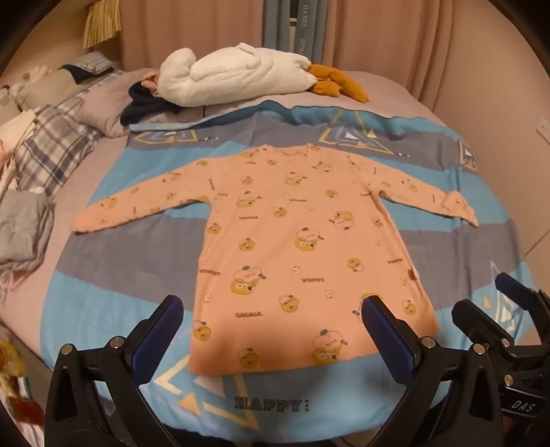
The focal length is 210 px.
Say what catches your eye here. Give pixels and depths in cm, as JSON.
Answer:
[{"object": "white plush toy", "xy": [234, 76], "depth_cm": 48.9}, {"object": "small peach long-sleeved shirt", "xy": [292, 241], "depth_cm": 33.8}]

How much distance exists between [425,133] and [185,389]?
91.4 centimetres

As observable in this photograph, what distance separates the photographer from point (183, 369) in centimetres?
21.5

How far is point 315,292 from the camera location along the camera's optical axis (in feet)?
0.940

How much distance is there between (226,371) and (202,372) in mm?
31

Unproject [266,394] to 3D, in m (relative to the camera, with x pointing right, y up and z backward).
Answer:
(-0.010, -0.191, -0.203)

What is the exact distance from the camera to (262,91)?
567 mm

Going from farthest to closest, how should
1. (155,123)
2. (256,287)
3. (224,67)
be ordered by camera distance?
(155,123) → (224,67) → (256,287)

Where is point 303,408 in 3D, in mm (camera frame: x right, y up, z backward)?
(34, -209, -192)

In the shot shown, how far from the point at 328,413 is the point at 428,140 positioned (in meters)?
0.808

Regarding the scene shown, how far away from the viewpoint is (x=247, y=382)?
0.211m

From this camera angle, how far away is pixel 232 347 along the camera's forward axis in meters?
0.235

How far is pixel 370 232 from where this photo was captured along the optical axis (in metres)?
0.353

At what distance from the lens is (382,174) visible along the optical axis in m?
0.459

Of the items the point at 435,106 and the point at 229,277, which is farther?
the point at 435,106

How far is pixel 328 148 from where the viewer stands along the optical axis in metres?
0.507

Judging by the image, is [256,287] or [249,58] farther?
[249,58]

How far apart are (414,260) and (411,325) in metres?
0.124
